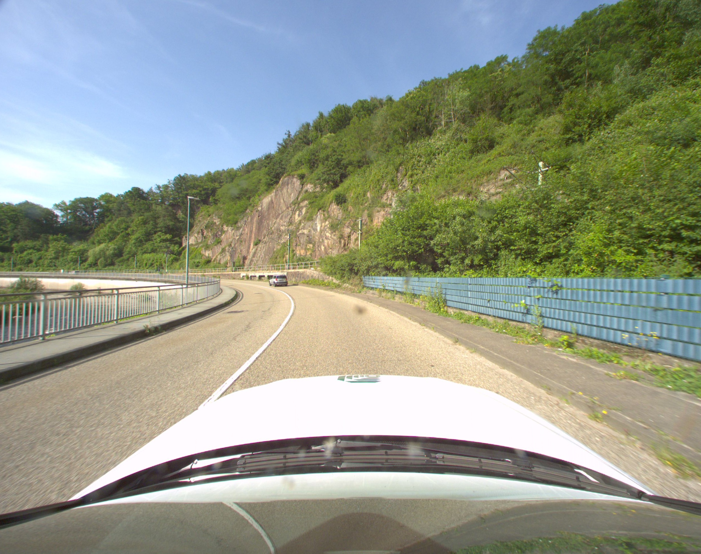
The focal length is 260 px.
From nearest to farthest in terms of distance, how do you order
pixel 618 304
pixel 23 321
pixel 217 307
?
pixel 618 304 < pixel 23 321 < pixel 217 307

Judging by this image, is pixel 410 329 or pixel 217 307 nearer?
pixel 410 329

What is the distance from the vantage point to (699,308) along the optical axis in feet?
10.5

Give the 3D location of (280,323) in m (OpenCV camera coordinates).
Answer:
(-2.59, 1.66, 9.07)

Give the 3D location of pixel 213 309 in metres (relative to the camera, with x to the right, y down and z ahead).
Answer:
(-7.70, 1.85, 14.27)

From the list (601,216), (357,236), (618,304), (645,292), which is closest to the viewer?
(645,292)

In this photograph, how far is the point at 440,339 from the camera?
617 centimetres

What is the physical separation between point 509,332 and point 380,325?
344 cm

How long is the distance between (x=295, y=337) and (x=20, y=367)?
5025 millimetres

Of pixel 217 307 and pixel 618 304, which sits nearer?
pixel 618 304

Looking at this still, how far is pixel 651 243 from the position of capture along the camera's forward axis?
8.02 metres

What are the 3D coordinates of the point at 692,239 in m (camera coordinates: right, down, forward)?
(9.54, -1.01, 7.43)

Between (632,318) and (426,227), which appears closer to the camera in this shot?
(632,318)

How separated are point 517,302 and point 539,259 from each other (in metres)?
5.86

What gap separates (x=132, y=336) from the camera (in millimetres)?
7572

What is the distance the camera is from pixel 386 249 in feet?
56.1

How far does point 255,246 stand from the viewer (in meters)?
76.6

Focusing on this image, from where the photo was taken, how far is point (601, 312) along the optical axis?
432 centimetres

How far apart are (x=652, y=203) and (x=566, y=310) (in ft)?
18.5

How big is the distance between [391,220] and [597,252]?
1333 cm

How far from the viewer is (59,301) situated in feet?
23.0

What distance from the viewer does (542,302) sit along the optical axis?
5.49 meters

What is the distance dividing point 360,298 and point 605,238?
468 inches
